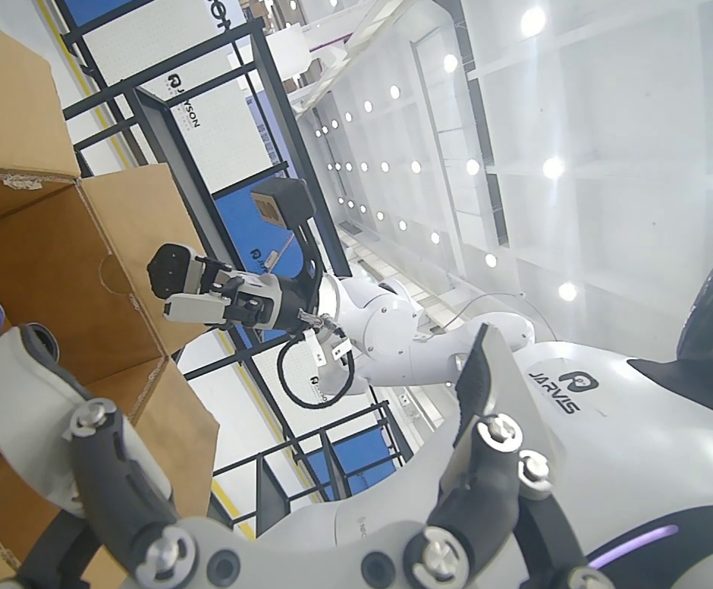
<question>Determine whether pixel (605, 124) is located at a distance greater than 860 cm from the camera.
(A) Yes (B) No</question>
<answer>B</answer>
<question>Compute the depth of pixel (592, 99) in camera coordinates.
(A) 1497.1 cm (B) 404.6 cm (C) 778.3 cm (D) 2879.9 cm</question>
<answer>B</answer>
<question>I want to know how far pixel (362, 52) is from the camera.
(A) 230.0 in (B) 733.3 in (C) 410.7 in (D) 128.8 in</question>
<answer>A</answer>
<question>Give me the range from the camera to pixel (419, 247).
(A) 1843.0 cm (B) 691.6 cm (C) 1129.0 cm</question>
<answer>B</answer>
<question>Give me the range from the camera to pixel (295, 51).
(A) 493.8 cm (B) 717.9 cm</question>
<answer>A</answer>
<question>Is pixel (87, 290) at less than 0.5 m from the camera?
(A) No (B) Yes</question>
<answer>B</answer>
